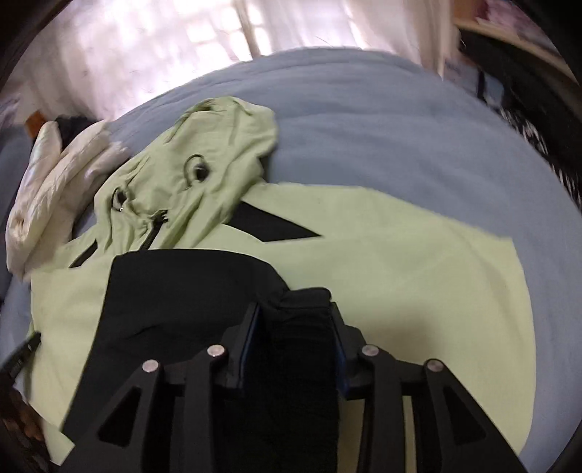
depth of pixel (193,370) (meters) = 0.06
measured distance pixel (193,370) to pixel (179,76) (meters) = 1.17
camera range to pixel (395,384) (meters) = 0.06
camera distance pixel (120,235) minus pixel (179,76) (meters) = -0.52
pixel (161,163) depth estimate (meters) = 0.20
